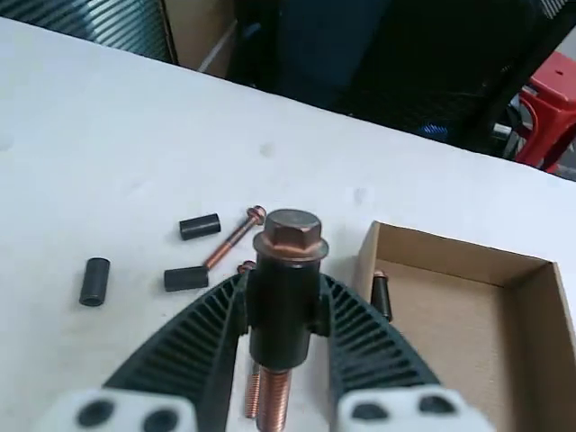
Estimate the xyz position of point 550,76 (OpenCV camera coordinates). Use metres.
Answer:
(0.757, -0.416, 1.214)

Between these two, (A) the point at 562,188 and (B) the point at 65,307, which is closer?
(B) the point at 65,307

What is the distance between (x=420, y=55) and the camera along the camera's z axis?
60.0cm

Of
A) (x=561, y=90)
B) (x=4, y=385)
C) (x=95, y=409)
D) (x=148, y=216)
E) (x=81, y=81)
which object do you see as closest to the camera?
(x=95, y=409)

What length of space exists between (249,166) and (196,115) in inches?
4.06

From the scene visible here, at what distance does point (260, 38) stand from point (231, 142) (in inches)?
13.57

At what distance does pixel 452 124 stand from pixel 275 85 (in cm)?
37.9

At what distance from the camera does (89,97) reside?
0.474m

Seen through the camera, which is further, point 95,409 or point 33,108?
point 33,108

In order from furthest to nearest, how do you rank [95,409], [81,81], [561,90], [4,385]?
[561,90] > [81,81] > [4,385] > [95,409]

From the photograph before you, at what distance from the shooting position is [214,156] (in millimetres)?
430

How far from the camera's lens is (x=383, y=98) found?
691 mm

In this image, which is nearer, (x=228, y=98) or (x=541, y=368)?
(x=541, y=368)

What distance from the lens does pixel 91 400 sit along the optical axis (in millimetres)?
72

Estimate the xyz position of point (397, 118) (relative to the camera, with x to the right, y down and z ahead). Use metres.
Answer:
(0.183, -0.178, 0.739)

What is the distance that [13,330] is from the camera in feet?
0.968

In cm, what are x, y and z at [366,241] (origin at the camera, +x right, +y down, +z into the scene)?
(5.8, 2.1, 33.5)

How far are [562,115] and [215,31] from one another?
1.113 metres

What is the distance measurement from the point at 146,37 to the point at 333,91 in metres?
0.807

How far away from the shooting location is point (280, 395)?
12.9 centimetres

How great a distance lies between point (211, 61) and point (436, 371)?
1286mm

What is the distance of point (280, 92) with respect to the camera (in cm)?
53.7

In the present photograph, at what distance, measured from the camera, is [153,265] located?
341mm
